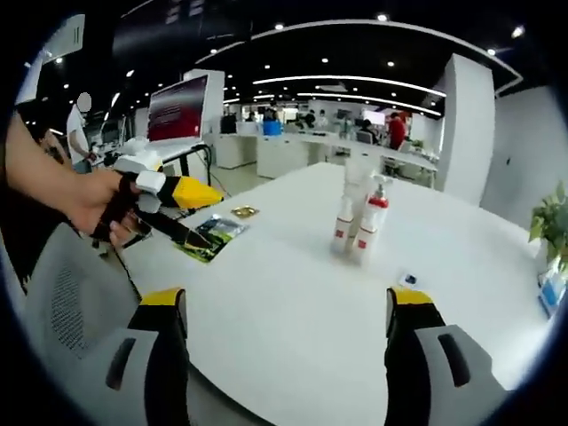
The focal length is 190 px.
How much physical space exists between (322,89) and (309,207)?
562.4 centimetres

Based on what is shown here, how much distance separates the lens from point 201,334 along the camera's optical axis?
19.0 cm

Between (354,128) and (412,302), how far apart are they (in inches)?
221.14

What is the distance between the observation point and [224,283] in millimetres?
281

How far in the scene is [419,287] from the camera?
264 mm

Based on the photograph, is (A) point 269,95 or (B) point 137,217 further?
(A) point 269,95

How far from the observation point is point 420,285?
0.882ft

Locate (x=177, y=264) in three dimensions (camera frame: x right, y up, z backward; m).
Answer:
(-0.209, -0.105, -0.307)

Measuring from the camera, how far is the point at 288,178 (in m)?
0.81

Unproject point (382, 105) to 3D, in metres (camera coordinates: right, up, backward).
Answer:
(3.067, 3.286, -4.669)

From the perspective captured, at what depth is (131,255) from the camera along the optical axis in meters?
0.30

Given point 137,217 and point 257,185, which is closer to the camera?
point 137,217

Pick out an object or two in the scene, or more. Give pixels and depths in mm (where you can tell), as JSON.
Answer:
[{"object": "white table", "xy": [294, 302], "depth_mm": 258}, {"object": "packet", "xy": [209, 238]}, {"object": "bottles", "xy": [358, 224], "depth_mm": 326}, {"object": "pale tube", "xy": [358, 173], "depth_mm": 319}]

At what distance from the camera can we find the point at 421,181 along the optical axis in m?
3.38

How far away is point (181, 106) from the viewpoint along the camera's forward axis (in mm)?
505

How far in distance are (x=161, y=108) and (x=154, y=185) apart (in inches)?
24.97

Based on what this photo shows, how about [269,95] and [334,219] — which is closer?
[334,219]

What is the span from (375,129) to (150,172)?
16.266 feet
